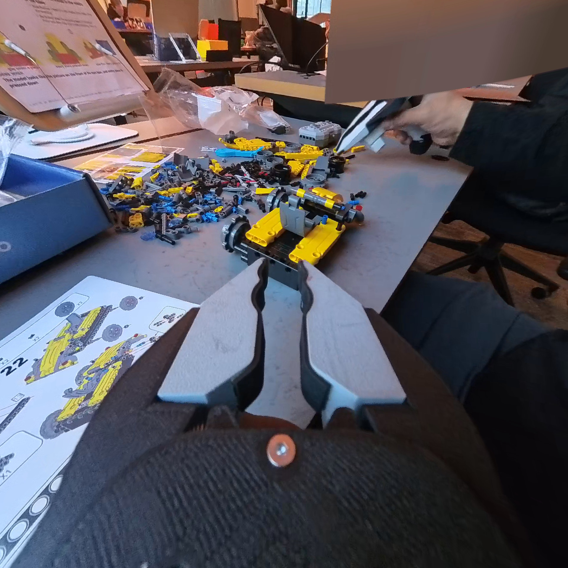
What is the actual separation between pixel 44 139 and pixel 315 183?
556 millimetres

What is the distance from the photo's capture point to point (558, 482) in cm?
14.5

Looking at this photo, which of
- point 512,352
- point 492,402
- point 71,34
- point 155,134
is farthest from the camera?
point 155,134

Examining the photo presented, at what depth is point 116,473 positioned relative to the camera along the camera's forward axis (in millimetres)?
49

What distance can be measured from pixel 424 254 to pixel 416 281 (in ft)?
3.657

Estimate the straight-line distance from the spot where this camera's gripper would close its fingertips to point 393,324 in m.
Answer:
0.261

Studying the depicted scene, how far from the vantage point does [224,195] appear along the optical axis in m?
0.350

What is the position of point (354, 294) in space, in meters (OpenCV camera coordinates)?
(0.065, 0.010, 0.217)

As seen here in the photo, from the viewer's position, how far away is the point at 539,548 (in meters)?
0.134

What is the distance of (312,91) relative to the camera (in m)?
0.643

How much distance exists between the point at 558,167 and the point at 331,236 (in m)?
0.377

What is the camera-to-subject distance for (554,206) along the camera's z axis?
2.328 ft

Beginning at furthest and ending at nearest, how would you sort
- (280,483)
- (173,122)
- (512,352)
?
(173,122)
(512,352)
(280,483)

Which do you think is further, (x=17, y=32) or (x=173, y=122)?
(x=173, y=122)

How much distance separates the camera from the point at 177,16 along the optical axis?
1504 mm

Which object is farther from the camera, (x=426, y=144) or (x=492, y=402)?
(x=426, y=144)

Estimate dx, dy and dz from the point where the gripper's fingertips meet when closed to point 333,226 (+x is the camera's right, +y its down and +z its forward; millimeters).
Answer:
(50, -43, 86)

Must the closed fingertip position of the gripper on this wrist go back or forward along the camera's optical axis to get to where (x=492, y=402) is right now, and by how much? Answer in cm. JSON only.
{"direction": "forward", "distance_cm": 6.4}

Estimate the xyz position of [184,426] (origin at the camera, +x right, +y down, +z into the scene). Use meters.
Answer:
(-0.024, 0.034, 0.057)

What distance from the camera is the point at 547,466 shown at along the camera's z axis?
155 millimetres

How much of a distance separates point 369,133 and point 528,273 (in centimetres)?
118.8

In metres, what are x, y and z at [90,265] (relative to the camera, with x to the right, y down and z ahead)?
(-0.190, -0.018, 0.233)

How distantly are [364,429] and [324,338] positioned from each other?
28 mm

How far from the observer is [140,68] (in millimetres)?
534

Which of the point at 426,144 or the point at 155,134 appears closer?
the point at 426,144

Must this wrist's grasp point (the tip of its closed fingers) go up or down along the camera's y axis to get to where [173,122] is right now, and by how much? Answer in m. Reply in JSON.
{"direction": "up", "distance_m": 0.417}
